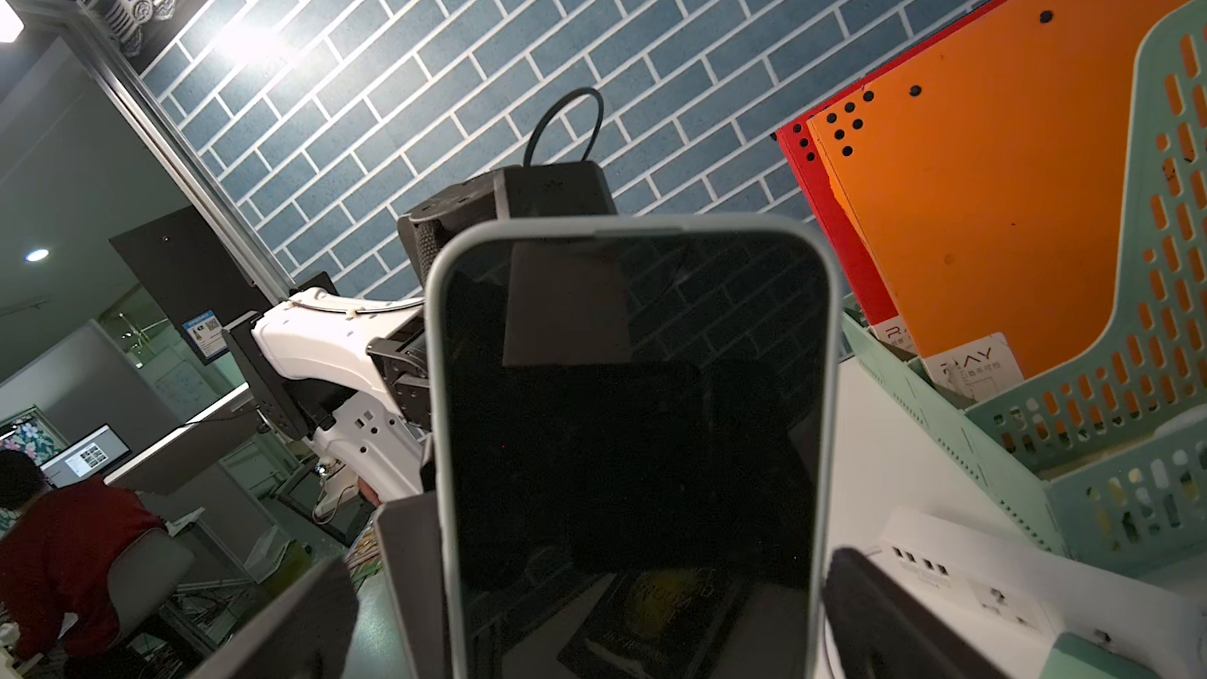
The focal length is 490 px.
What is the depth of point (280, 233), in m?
0.72
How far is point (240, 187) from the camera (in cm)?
70.8
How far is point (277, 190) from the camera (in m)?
0.70
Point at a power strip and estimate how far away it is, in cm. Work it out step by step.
Pixel: (1041, 592)
Edge pixels: (1034, 632), (1066, 558)
Size in the image = √((1066 − 1034)² + (632 − 558)²) = 81 px
True size ≈ 5.0 cm
Depth = focal length × true size ÷ size in the image = 490 × 5.0 ÷ 81 = 30.2 cm
